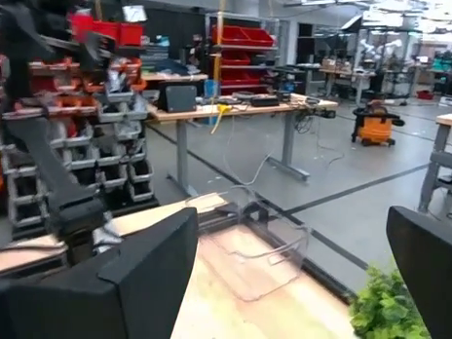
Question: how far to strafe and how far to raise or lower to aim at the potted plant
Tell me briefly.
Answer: I'd say 140 mm to the right and 244 mm down.

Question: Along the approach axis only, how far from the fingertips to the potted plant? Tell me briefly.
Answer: 200 mm from the fingertips.

